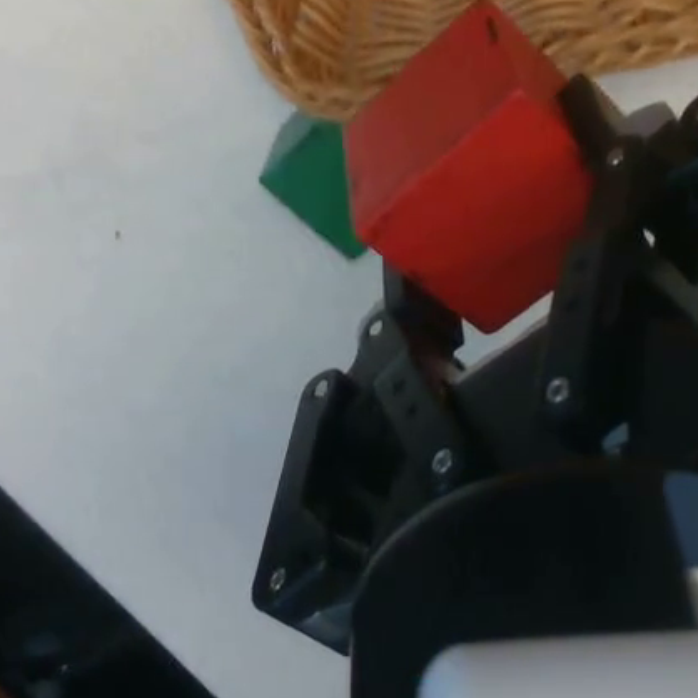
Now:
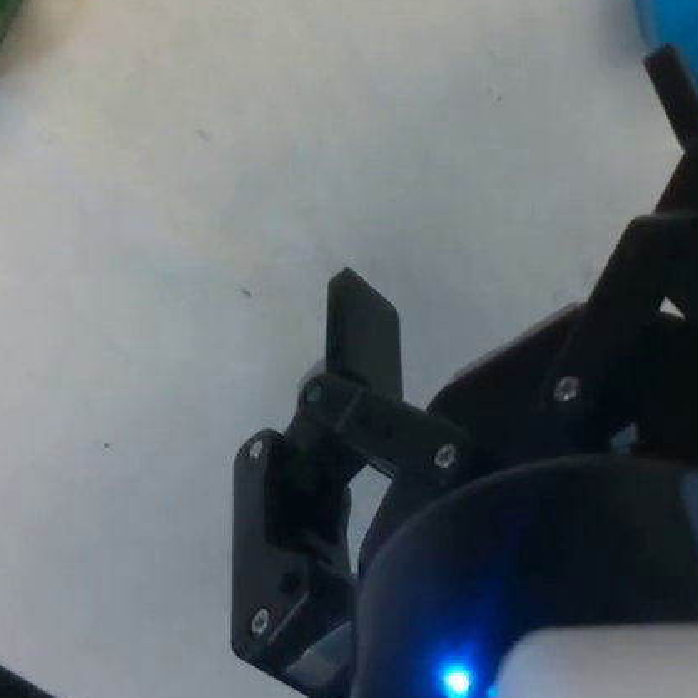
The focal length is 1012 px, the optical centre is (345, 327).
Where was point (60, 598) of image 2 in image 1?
[262, 618]
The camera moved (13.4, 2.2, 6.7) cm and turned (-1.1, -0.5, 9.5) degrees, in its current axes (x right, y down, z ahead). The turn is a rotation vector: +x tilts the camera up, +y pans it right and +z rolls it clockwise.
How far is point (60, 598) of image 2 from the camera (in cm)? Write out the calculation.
Match in image 1: (262, 618)
Lens distortion: small
Corrected for the turn = (262, 618) rotated by (1.1, 0.5, -9.5) degrees = (319, 606)
Shift in x = 319 - 60 = 259 px
Pixels from centre = 319 - 345 = -26 px
Depth = (focal length * move right - pixels from centre * move ahead) / shift = (1012 * 13.4 - (-26) * 6.7) / 259 = (13560.8 - (-174.2)) / 259 = 13735 / 259 = 53.0 cm
